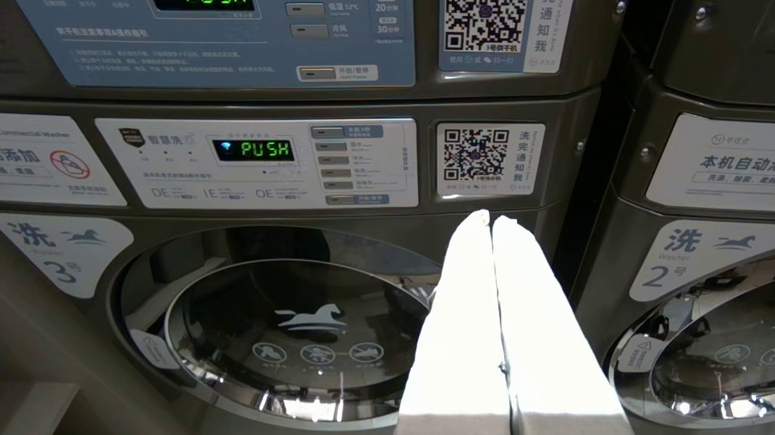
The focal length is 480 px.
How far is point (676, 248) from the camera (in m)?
0.561
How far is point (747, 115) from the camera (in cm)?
42.5
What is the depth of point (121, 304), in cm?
65.6
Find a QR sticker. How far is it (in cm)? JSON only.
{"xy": [484, 19], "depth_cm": 36.5}
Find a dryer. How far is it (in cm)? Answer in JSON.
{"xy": [741, 298], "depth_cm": 65.2}
